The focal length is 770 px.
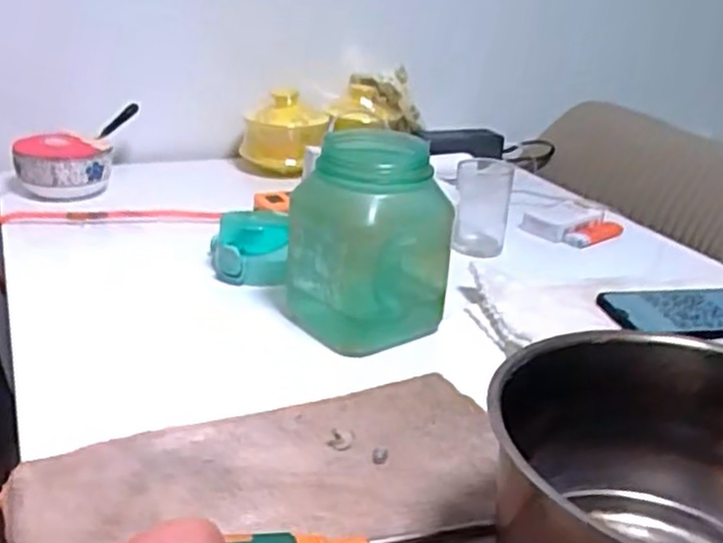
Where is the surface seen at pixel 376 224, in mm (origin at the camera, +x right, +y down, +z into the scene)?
(11, -33, 542)

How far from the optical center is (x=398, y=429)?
0.492 meters

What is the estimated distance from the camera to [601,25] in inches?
41.73

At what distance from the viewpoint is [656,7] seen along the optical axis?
41.07 inches

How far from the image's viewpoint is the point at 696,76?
3.864 ft

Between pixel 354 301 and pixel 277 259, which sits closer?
pixel 354 301

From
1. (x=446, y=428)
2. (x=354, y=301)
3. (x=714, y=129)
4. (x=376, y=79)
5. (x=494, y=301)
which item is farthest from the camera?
(x=714, y=129)

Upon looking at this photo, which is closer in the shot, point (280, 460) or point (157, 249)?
point (280, 460)

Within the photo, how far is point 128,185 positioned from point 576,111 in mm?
670

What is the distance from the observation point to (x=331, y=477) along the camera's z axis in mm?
442

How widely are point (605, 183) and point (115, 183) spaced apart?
27.26 inches

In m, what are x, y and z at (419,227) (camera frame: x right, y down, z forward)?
(0.044, -0.033, 0.577)

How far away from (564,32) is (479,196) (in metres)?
0.344

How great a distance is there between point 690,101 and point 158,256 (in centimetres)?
88.2

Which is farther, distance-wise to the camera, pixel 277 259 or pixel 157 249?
pixel 157 249

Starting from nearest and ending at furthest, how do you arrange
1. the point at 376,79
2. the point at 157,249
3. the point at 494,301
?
the point at 494,301 < the point at 157,249 < the point at 376,79

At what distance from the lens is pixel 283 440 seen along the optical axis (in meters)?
0.472

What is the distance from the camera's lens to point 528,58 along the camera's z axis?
1.095 meters

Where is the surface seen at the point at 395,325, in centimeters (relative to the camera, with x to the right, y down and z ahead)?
(2.6, 4.1, 58.4)

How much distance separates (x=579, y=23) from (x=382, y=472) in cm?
80.3

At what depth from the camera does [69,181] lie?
2.694ft

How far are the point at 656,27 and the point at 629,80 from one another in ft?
0.343

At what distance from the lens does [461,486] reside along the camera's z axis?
0.445 meters
